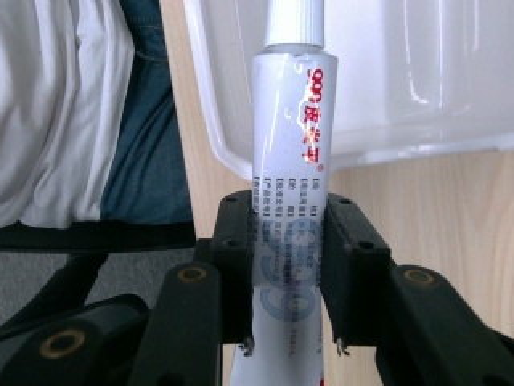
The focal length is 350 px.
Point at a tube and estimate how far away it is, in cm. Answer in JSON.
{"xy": [294, 68], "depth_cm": 8.5}
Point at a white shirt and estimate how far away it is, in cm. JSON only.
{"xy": [21, 63], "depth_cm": 26.7}
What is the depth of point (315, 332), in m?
0.100
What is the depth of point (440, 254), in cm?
30.6
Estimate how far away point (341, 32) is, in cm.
26.9
